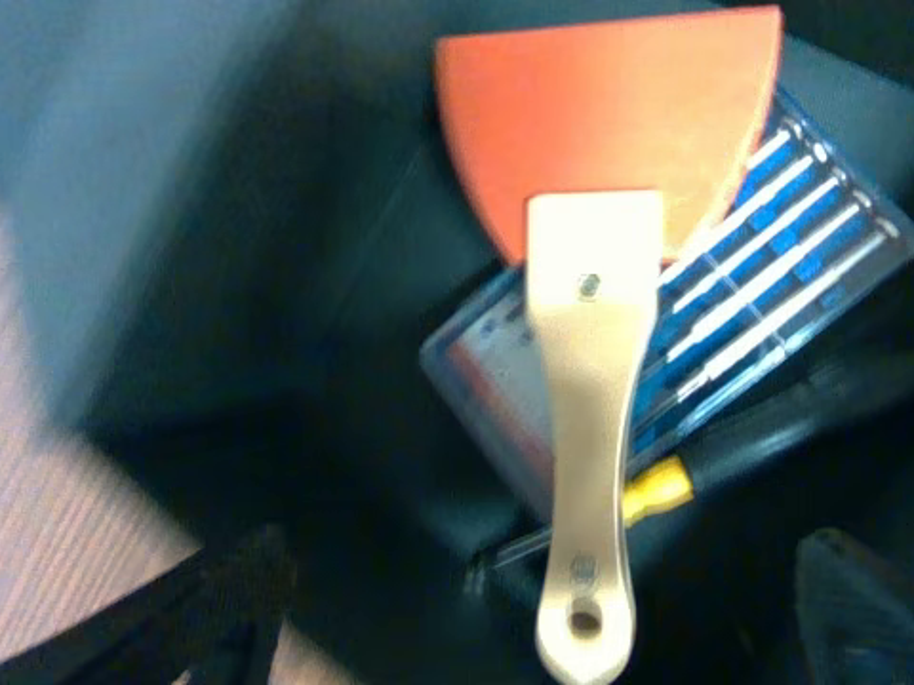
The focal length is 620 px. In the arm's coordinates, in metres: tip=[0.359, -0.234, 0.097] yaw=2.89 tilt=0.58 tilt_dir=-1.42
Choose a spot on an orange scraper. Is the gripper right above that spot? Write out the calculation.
Orange scraper: at (602, 115)
Where the gripper would land: (605, 493)
Error right in the image ~ -0.003 m
Error up in the image ~ 0.103 m
Image right, in the arm's axes = (cos(yaw), sin(yaw)) = (cos(2.89), sin(2.89)) = (-0.969, 0.249)
Image up, in the arm's axes = (-sin(yaw), cos(yaw)) = (-0.249, -0.969)
Move = error right * image right + error up * image up = -0.003 * (-0.969, 0.249) + 0.103 * (-0.249, -0.969) = (-0.023, -0.101) m
New position = tip + move = (0.359, -0.234) + (-0.023, -0.101) = (0.336, -0.335) m
Length of the move = sqrt((-0.023)**2 + (-0.101)**2) = 0.104 m
Lined up (within 0.02 m)? 0.104 >= 0.02, so no
